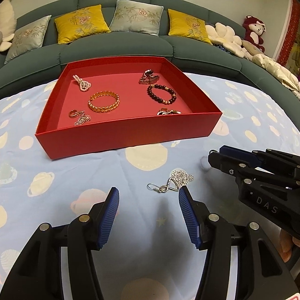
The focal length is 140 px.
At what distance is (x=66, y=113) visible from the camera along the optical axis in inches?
8.31

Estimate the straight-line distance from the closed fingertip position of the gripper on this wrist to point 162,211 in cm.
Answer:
3.1

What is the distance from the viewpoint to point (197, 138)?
21.4 cm

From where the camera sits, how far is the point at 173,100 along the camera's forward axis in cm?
26.1

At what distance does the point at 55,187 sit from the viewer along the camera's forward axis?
138mm

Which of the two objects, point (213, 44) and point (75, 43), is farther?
point (213, 44)

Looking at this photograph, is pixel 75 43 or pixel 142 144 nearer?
pixel 142 144

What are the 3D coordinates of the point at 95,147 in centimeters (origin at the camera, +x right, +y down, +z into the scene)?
(-6.6, -0.4, 16.5)

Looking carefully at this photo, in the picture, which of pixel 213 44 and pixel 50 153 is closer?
pixel 50 153

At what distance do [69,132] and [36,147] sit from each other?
93 millimetres

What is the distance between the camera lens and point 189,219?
0.085m

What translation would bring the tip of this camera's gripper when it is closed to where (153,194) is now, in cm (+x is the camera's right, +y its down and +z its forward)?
(0.4, 1.0, 2.3)

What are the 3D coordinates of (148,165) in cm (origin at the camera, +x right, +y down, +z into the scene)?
(-0.2, 1.9, 17.4)

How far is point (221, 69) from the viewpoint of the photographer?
2.936ft

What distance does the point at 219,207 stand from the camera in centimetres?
14.9

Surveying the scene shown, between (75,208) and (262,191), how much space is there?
173 millimetres

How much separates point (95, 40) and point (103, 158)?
89.0cm

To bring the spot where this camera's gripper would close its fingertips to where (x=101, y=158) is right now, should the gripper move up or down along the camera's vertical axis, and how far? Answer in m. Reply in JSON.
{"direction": "up", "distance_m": 0.029}

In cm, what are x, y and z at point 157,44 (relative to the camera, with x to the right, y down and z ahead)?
(4.8, -67.5, 72.9)

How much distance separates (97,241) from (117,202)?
50mm

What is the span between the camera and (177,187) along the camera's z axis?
0.528 ft

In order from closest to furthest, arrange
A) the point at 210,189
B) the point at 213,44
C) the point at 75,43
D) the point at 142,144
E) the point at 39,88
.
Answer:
the point at 210,189, the point at 142,144, the point at 39,88, the point at 75,43, the point at 213,44

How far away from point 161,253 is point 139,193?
6.9cm

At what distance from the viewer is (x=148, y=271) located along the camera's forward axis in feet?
0.328

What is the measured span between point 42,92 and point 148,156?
299 mm

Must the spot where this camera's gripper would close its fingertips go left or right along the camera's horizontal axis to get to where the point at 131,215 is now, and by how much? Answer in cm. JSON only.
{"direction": "left", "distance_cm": 1.9}

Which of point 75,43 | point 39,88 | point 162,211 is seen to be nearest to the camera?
point 162,211
